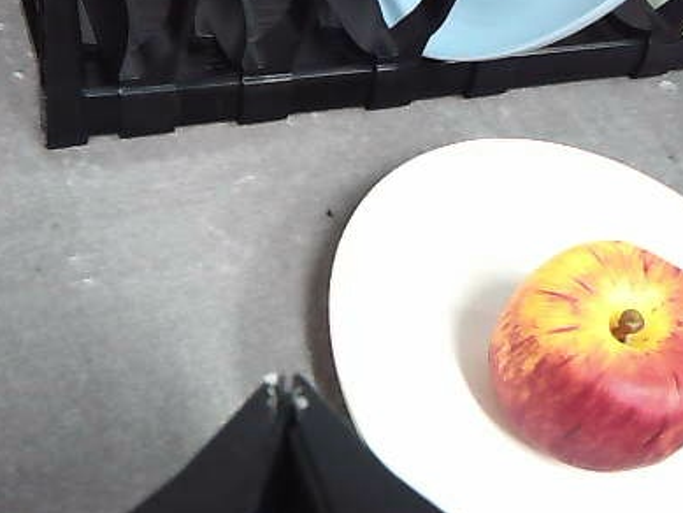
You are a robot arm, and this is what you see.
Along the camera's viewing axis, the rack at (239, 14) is 34.6 centimeters out.
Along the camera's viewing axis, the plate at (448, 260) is 32.0 centimeters out.
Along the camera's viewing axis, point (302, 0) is 31.6 centimeters out.
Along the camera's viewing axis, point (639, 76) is 44.1 centimeters out.
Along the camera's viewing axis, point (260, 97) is 33.6 centimeters out.
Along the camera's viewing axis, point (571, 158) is 34.9 centimeters out.
